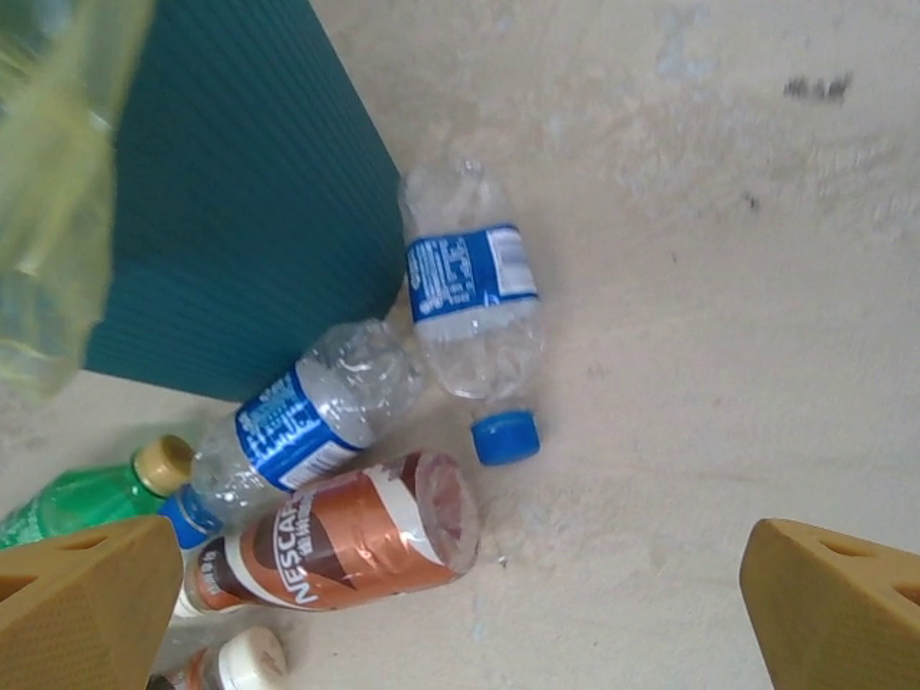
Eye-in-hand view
Scanning the photo from the right edge inward, does the loose blue cap at pixel (506, 434) show up earlier than the brown Nescafe bottle at pixel (338, 539)?
Answer:
Yes
Which way does the brown Nescafe bottle at pixel (338, 539) slide in the picture if it's pulled toward the loose blue cap at pixel (506, 434), right or left?
Answer:
Right
